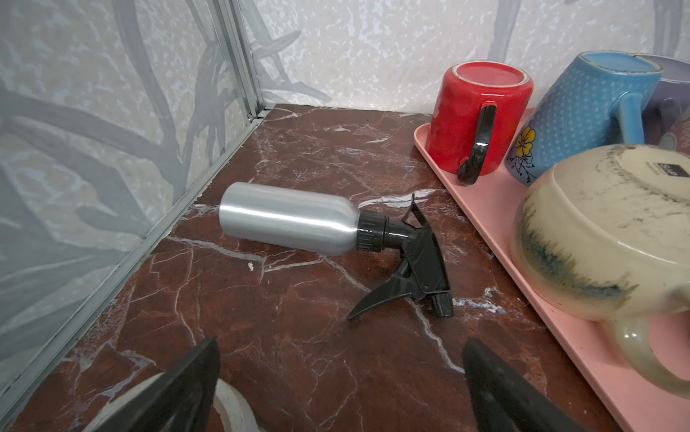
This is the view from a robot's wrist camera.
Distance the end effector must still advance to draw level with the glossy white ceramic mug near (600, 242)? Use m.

0.050 meters

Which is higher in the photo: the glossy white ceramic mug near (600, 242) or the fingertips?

the glossy white ceramic mug near (600, 242)

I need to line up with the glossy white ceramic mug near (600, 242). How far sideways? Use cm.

14.4 centimeters right

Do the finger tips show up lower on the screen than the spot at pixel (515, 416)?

no

